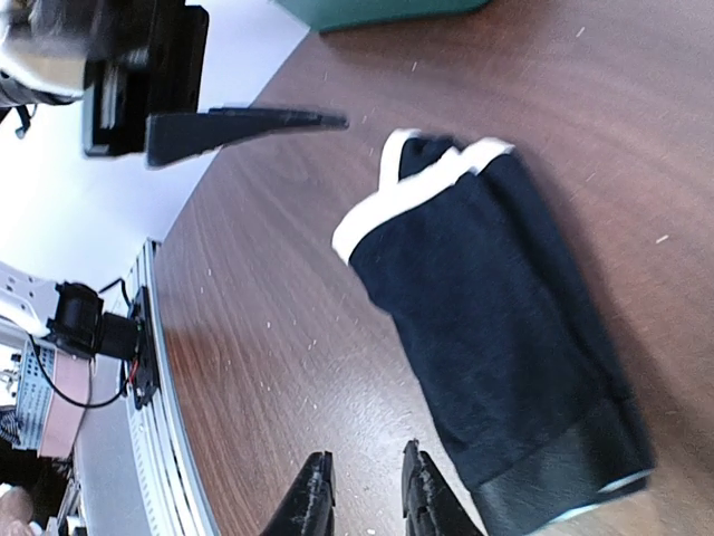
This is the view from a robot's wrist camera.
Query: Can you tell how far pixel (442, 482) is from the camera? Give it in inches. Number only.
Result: 2.8
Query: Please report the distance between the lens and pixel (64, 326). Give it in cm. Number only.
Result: 35.6
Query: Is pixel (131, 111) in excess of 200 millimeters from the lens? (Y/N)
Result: N
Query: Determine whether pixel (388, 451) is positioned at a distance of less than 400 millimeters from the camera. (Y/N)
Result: Y
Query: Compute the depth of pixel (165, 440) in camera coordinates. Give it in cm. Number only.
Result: 35.8
